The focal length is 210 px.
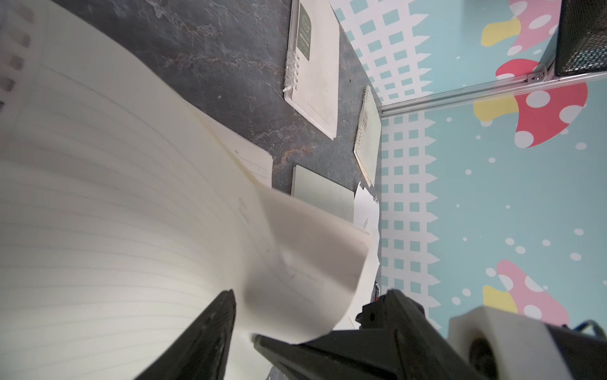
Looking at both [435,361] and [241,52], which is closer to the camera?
[435,361]

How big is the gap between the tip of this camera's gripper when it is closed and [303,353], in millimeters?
42

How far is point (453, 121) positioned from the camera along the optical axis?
0.689m

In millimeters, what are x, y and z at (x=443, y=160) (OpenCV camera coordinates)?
(443, -74, 688)

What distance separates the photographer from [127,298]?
12.9 centimetres

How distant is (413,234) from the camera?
2.303ft

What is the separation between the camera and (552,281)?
1.709 feet

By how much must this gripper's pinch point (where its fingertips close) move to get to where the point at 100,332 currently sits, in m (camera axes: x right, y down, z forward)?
(-0.117, 0.028, 0.024)

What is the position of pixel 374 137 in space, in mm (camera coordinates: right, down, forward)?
(193, -124, 600)

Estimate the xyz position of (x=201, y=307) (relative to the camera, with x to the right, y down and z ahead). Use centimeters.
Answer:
(-8.4, 9.2, 16.9)

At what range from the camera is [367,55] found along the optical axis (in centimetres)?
56.1

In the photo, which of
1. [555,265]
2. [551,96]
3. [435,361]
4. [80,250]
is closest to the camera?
[435,361]

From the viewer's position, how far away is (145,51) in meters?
0.143

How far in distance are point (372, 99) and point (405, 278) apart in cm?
53.8

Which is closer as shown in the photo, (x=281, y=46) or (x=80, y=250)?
(x=80, y=250)

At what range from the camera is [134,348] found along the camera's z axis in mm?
133

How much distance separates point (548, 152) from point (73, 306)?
0.896 meters

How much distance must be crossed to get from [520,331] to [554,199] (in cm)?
72.5

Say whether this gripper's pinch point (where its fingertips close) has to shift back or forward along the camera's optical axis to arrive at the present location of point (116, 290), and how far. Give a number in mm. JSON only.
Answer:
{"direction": "forward", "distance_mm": 30}

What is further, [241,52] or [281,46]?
[281,46]

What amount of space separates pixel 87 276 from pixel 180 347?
3.79 inches

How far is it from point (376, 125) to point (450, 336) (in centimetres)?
57.9

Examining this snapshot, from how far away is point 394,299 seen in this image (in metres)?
0.089

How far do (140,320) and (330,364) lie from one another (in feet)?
0.398

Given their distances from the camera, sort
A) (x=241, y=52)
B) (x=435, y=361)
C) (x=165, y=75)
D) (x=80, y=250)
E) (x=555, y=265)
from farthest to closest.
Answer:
(x=555, y=265) → (x=241, y=52) → (x=165, y=75) → (x=80, y=250) → (x=435, y=361)

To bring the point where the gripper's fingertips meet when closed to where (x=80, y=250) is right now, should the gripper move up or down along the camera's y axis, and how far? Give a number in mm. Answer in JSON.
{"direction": "up", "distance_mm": 17}

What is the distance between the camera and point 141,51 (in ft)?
0.463
